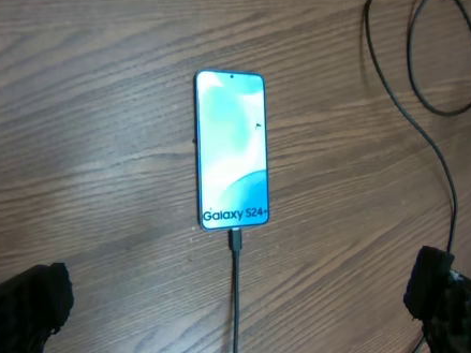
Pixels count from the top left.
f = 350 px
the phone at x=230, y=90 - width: 2.9 inches
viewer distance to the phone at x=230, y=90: 13.8 inches
